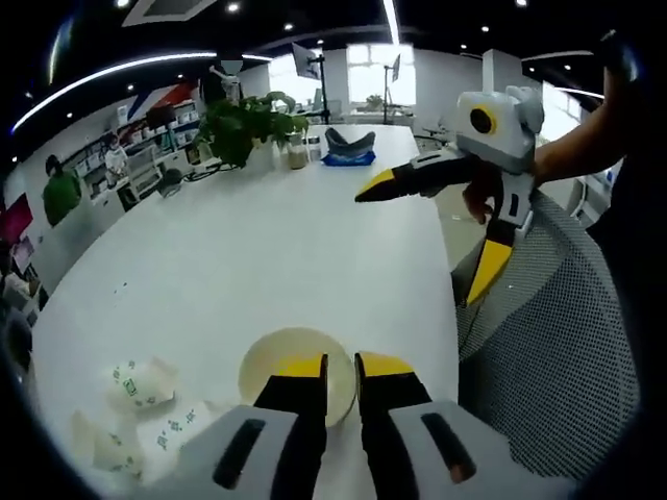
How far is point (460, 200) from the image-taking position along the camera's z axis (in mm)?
2220

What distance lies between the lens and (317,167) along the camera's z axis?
0.706m

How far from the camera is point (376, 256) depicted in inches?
13.34

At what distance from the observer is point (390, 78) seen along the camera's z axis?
7.578ft

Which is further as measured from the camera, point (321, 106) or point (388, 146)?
point (321, 106)

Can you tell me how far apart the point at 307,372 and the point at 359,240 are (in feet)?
0.981

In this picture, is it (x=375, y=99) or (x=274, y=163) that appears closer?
(x=274, y=163)

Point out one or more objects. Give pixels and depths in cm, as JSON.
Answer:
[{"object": "white table", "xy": [261, 240], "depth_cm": 39.2}]

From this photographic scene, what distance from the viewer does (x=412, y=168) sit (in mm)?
209

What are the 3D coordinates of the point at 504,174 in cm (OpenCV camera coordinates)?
(14.8, -6.7, 14.6)

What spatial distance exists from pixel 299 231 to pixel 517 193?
1.149 ft

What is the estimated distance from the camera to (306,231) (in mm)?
404

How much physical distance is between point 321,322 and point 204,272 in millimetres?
230

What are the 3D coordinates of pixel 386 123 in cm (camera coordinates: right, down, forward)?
(66.2, -175.1, 265.4)

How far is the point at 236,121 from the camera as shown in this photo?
518 millimetres

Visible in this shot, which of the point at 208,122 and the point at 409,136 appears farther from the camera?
the point at 409,136

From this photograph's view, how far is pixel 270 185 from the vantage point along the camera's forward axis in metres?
0.606

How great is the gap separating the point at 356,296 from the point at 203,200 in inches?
22.79
